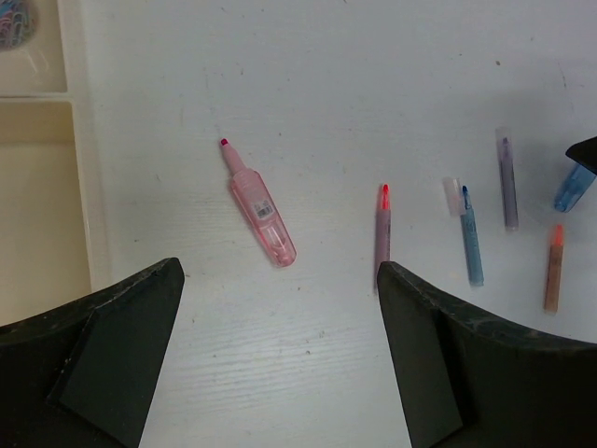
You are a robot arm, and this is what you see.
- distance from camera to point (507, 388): 6.0 centimetres
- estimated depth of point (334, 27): 35.9 centimetres
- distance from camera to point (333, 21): 36.0 centimetres
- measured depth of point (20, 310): 25.1 centimetres
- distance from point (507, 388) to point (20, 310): 29.6 centimetres
